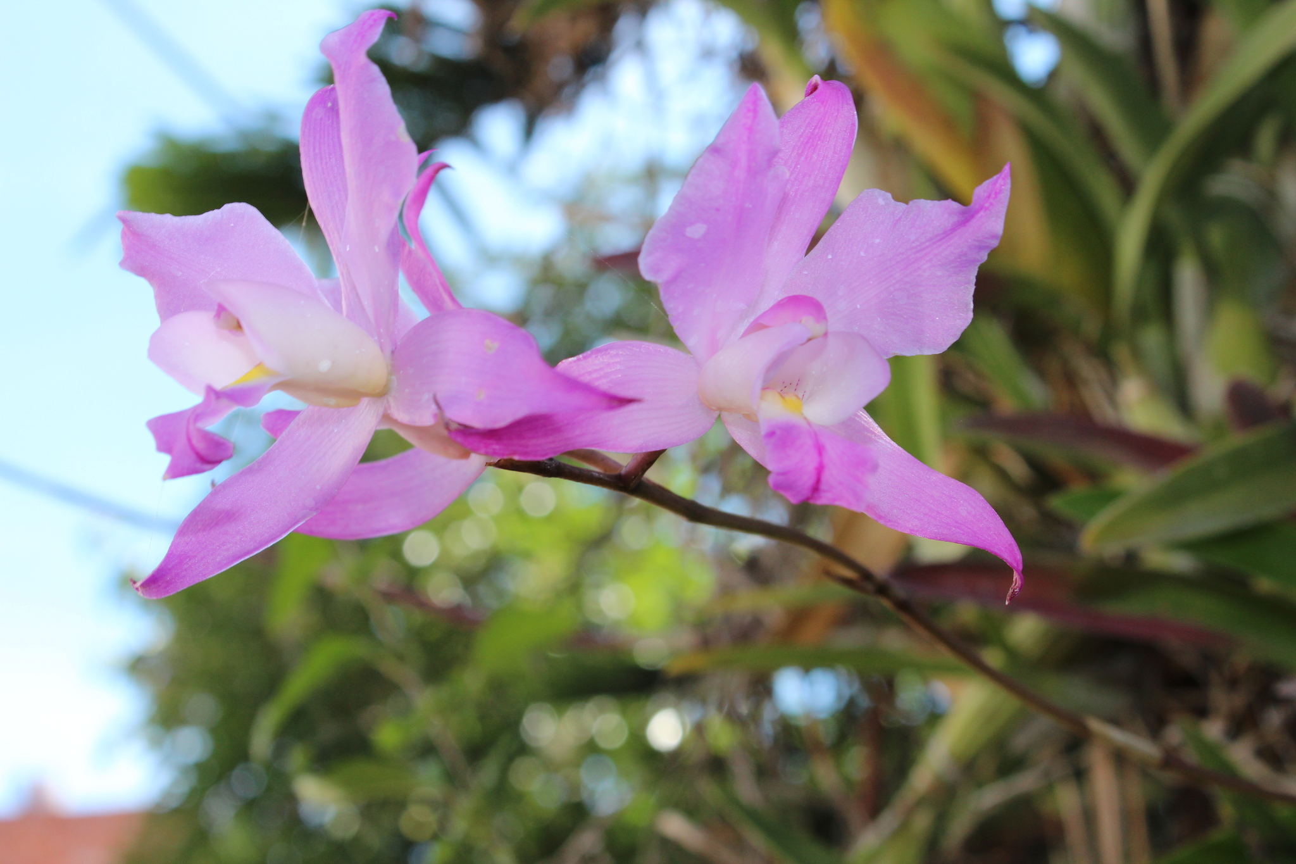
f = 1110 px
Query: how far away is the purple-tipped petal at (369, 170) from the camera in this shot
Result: 21.0 cm.
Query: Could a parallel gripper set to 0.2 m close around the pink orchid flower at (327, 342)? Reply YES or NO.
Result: YES.
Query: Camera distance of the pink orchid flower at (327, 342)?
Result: 20.9 cm.
